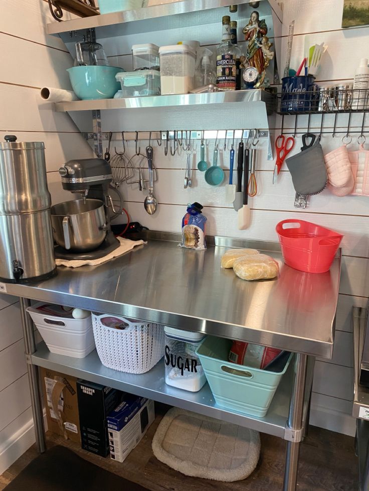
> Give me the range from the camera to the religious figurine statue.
About 7.4 ft from the camera.
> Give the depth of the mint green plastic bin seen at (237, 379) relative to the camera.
It's about 6.7 ft away.
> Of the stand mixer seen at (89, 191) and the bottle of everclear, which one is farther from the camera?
Looks like the stand mixer.
